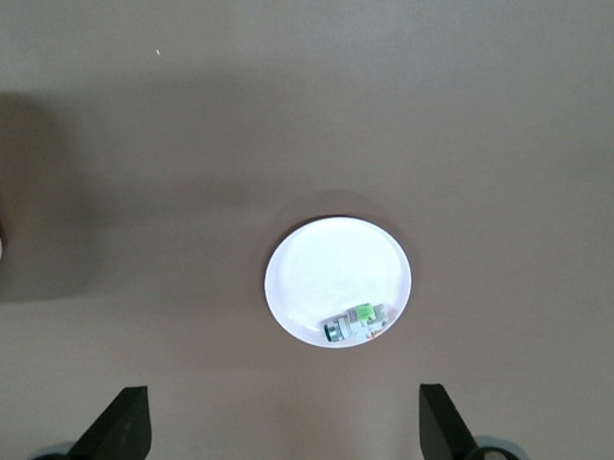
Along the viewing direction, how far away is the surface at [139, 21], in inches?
18.9 inches

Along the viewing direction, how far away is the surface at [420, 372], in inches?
25.8 inches

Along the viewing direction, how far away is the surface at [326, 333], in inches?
23.5 inches

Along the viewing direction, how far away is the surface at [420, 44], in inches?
19.4 inches

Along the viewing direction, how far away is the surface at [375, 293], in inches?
23.6 inches

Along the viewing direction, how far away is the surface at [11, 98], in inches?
20.0 inches

